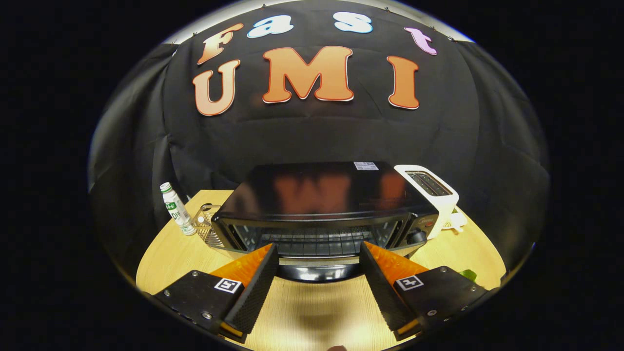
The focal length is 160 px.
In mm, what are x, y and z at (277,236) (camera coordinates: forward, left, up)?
(315, 83, -133)

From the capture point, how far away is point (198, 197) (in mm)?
525

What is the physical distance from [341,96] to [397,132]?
277mm

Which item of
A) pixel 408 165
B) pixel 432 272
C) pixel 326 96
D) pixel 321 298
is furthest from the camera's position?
pixel 326 96

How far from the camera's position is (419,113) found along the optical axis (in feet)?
1.67

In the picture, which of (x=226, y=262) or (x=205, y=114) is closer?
(x=226, y=262)

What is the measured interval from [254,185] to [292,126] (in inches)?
15.72

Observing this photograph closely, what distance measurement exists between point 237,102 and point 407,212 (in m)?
0.69

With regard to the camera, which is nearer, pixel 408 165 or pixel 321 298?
pixel 321 298

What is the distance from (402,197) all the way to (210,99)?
2.626ft

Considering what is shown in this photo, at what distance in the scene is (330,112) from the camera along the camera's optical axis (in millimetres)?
536

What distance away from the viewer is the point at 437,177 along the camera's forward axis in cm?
33.7

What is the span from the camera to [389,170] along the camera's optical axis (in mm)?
291

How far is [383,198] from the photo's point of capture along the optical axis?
0.691ft

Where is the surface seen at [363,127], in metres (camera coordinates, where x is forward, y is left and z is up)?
(0.563, -0.182, 0.241)

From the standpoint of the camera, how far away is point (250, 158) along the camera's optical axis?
64.7 cm

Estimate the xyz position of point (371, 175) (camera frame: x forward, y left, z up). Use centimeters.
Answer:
(27.4, -9.9, 1.3)

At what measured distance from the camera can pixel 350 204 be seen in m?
0.20

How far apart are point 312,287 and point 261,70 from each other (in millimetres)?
775

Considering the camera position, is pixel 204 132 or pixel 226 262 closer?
pixel 226 262

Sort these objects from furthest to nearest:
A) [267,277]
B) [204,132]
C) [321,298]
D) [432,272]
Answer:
[204,132] → [321,298] → [267,277] → [432,272]

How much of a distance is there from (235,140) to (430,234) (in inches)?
30.99

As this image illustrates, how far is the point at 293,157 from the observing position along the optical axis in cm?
63.3
